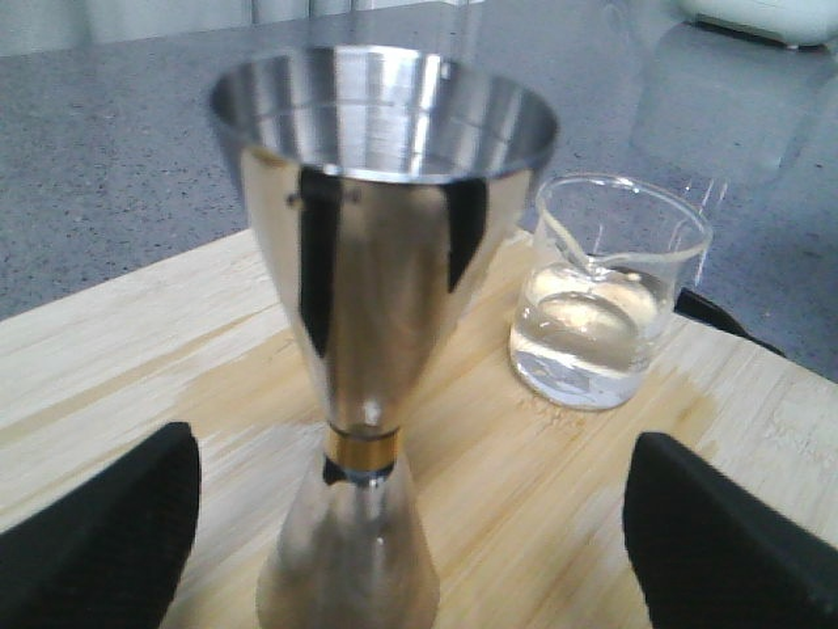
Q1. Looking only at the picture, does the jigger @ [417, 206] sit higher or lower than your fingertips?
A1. higher

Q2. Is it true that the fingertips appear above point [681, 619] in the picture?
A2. yep

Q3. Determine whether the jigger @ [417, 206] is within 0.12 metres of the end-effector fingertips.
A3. yep

